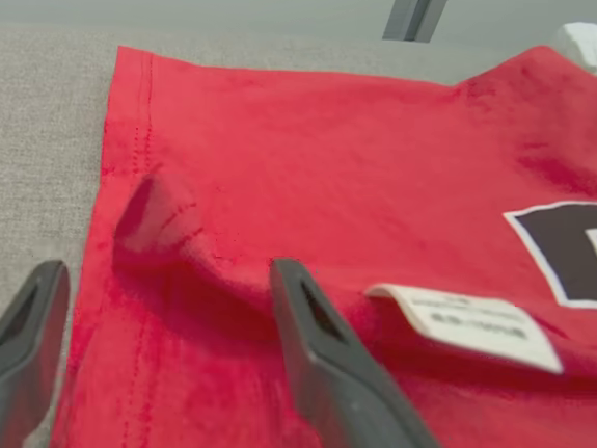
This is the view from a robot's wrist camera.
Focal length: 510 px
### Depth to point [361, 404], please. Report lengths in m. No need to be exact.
About 0.07 meters.

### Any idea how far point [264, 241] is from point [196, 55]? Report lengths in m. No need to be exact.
About 0.15 meters.

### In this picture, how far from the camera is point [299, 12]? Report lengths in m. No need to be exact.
About 0.55 meters.

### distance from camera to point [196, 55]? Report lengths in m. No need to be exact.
About 0.27 meters.

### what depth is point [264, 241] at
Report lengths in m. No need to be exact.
About 0.16 meters.

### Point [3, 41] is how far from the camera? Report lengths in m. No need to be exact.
About 0.25 meters.

